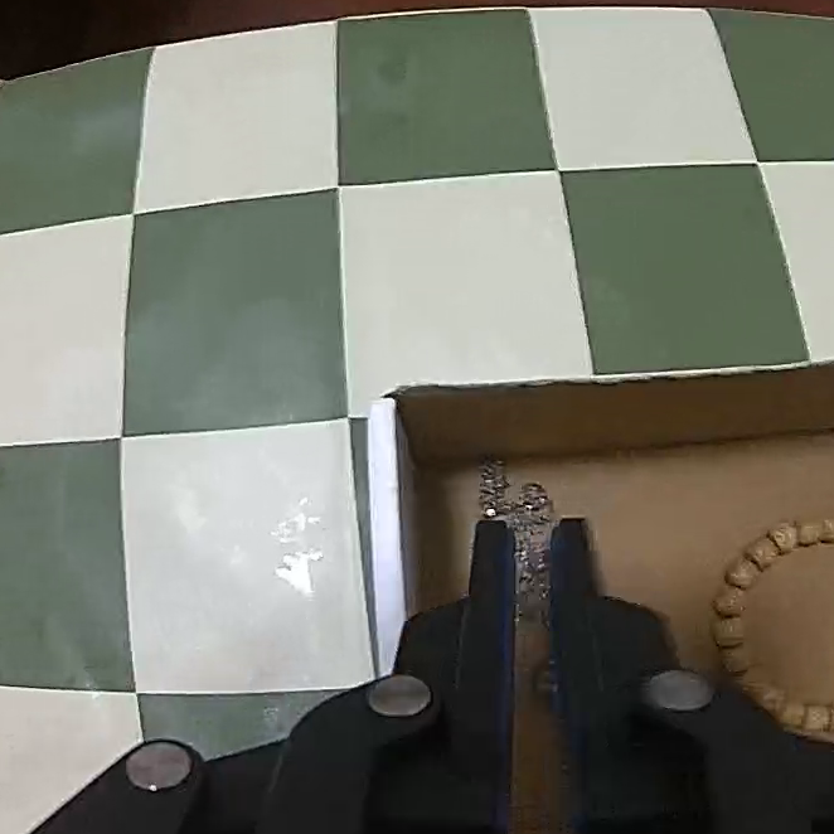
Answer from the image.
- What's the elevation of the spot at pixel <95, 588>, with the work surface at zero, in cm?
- Roughly 0.0 centimetres.
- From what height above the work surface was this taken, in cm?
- Roughly 23.2 centimetres.
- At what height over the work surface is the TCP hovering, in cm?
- Roughly 9.7 centimetres.
